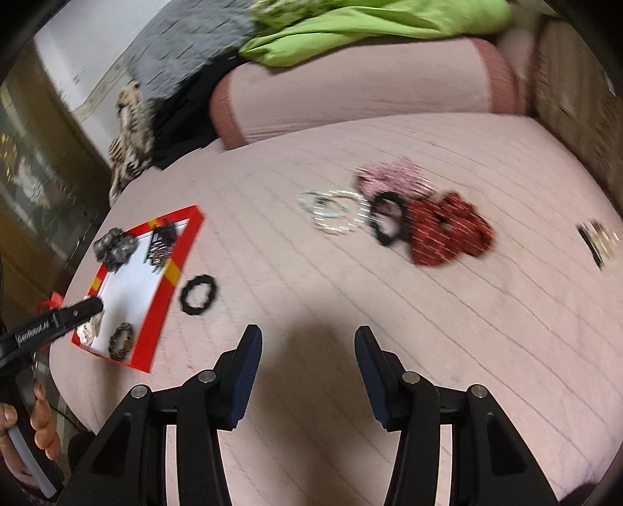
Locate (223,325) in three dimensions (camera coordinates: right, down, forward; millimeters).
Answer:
(-88, 59, 236)

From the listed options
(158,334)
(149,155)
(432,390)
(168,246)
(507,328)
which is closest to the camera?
(432,390)

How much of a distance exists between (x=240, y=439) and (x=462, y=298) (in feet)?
0.741

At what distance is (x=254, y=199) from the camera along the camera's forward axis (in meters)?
0.352

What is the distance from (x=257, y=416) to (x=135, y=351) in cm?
16.2

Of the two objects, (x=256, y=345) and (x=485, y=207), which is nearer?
(x=256, y=345)

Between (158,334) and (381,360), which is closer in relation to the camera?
(381,360)

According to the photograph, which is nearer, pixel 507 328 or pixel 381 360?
pixel 381 360

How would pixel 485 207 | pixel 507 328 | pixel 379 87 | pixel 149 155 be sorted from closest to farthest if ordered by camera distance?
pixel 507 328, pixel 485 207, pixel 379 87, pixel 149 155

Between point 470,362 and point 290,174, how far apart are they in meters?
0.349

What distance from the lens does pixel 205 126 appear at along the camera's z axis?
1.920ft

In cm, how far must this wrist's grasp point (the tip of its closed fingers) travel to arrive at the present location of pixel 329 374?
7.1

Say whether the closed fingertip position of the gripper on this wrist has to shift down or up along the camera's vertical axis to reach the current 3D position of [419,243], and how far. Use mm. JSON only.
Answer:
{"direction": "up", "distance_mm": 59}

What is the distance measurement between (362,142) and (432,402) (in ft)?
1.321

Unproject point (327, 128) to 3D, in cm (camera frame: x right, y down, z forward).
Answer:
(4.3, -29.8, 44.4)

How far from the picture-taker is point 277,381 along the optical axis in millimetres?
186

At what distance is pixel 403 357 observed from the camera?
0.168 m

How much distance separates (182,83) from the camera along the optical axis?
1.670 ft

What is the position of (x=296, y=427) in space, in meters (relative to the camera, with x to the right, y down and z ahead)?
(-0.009, 0.124, 0.158)

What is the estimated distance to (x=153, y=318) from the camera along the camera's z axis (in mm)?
244

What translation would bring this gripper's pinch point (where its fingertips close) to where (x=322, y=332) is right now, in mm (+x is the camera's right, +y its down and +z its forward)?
(12, 19, 73)

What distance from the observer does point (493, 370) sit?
0.131m

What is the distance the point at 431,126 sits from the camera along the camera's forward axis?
0.344 metres

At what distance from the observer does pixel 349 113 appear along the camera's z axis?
452mm

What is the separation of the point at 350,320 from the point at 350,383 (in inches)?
2.17

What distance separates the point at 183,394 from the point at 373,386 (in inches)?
2.71

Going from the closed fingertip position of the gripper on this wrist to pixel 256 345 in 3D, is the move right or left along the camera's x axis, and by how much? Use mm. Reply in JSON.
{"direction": "left", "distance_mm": 25}
